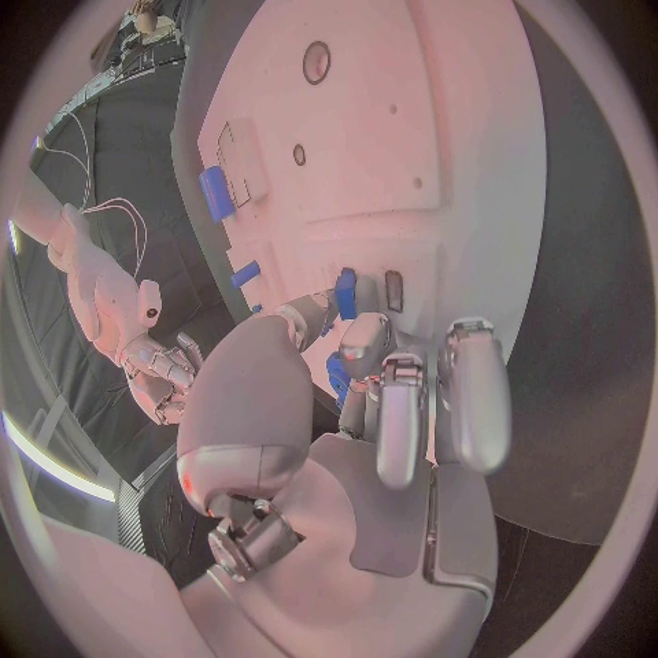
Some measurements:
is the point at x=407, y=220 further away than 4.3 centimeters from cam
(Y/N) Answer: Y
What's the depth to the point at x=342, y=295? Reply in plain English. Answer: Along the camera's viewing axis, the point at x=342, y=295 is 12.1 centimeters out.
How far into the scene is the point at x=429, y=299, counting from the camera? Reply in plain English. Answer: From the viewpoint of this photo, the point at x=429, y=299 is 10.0 centimeters away.
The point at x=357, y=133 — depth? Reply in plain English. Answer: Measured from the camera, the point at x=357, y=133 is 7.7 centimeters away.
